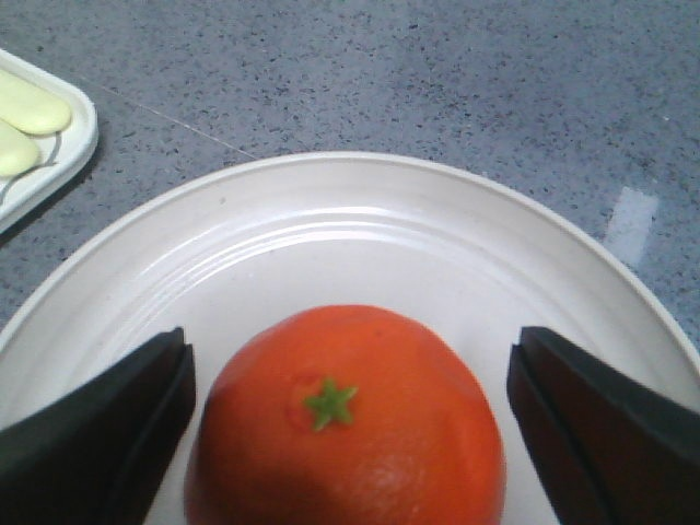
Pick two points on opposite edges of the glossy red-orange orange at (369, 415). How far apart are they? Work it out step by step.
True size ≈ 6.3 cm
Opposite edges: (203, 415), (491, 415)
Size in the image = 491 - 203 = 288 px
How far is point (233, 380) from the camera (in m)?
0.12
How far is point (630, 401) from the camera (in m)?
0.08
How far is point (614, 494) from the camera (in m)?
0.08
